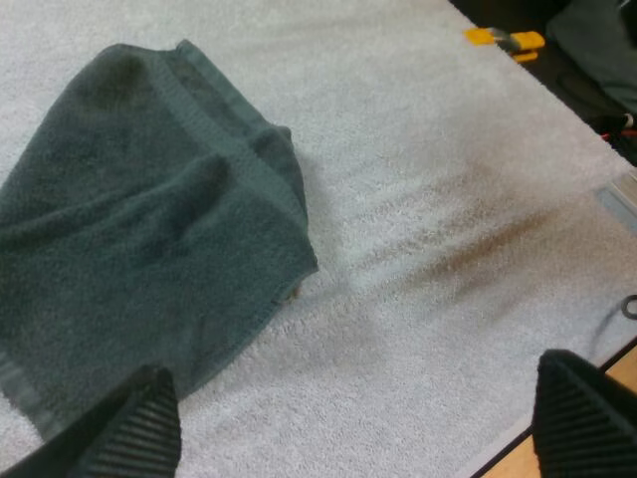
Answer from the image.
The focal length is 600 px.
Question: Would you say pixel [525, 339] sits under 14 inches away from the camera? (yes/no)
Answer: no

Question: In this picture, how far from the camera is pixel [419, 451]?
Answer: The camera is 38.8 centimetres from pixel [419, 451].

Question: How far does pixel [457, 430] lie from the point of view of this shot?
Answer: Somewhere near 40.4 centimetres.

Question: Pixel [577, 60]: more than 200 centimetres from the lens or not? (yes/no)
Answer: no

